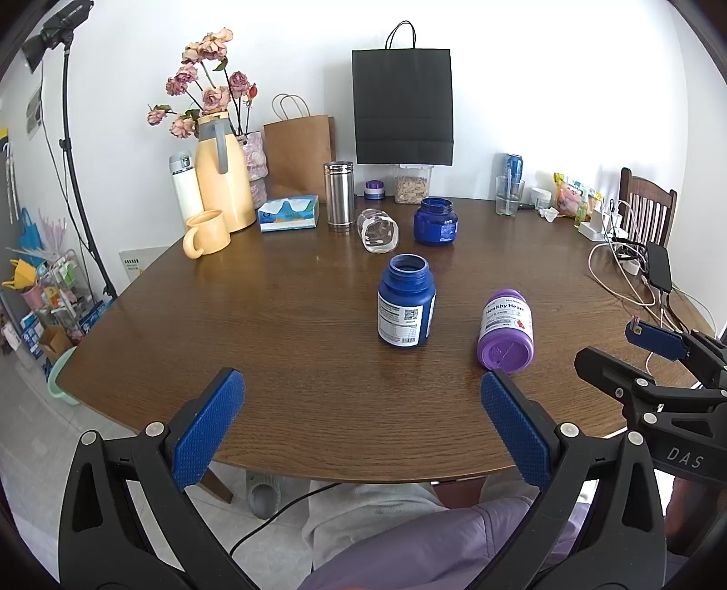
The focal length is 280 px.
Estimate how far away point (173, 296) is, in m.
0.418
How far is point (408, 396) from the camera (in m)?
0.262
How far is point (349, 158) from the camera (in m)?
0.778
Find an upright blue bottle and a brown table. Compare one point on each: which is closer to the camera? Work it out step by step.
Upright blue bottle: at (406, 307), depth ≈ 27.8 cm
Brown table: at (272, 317), depth ≈ 36.9 cm
Comparison: 27.8 < 36.9
Closer: upright blue bottle
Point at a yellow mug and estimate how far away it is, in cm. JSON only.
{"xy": [207, 233], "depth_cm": 52.1}
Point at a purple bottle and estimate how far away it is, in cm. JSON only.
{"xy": [505, 331], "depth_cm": 24.8}
